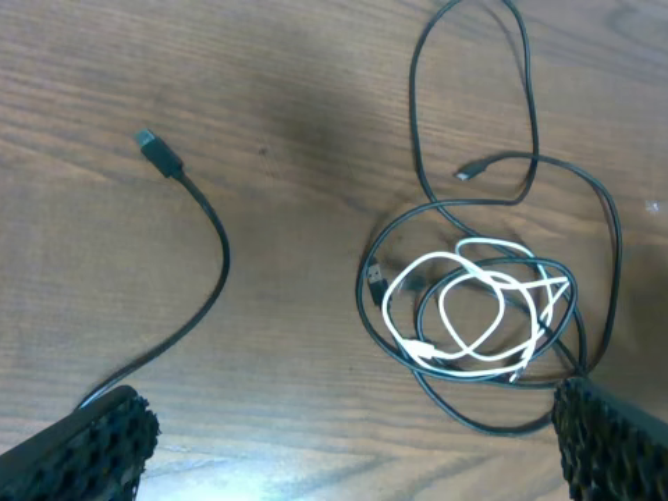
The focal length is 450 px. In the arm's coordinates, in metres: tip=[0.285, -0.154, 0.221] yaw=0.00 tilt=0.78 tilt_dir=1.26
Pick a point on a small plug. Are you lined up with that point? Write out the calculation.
Small plug: at (155, 145)
Where the gripper would land, going straight down: (251, 388)
Offset right in the picture ≈ -0.080 m
Offset up in the picture ≈ 0.166 m
Picture right, in the arm's axes = (cos(yaw), sin(yaw)) = (cos(0.00), sin(0.00)) = (1.000, 0.000)
Picture up, in the arm's axes = (-sin(yaw), cos(yaw)) = (0.000, 1.000)
Move = offset right × picture right + offset up × picture up = -0.080 × (1.000, 0.000) + 0.166 × (0.000, 1.000) = (-0.080, 0.166) m
Target = tip + move = (0.285, -0.154) + (-0.080, 0.166) = (0.205, 0.012) m
Length of the move = √((-0.080)² + 0.166²) = 0.184 m
Lined up (within 0.02 m)? 0.184 ≥ 0.02, so no
